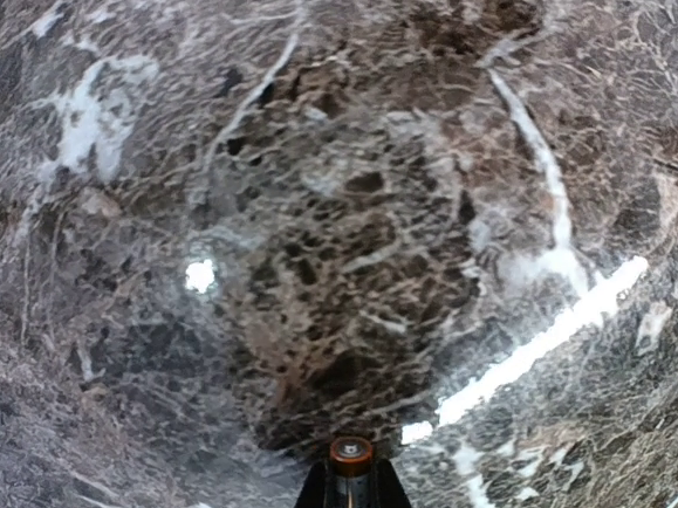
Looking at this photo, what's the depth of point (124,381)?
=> about 3.6 in
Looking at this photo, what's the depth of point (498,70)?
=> about 3.1 in
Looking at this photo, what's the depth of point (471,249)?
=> about 3.4 in
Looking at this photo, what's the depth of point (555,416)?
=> about 3.7 in
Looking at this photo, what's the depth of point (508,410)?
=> about 3.7 in
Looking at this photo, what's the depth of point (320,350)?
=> about 3.5 in
